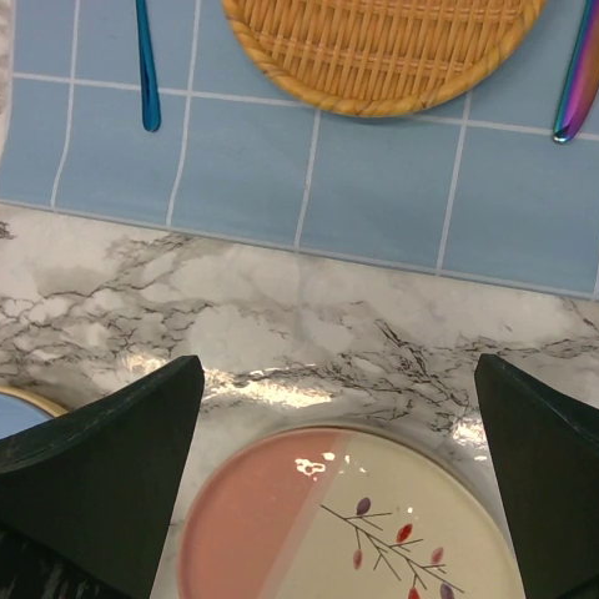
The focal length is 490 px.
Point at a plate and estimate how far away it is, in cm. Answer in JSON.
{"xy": [321, 511], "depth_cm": 28.8}
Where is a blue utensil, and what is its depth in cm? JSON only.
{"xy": [151, 112], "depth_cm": 29.8}
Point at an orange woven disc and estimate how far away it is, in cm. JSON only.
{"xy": [351, 56], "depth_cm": 25.9}
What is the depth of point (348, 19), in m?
0.260
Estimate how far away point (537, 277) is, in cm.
26.4
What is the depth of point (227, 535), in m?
0.302
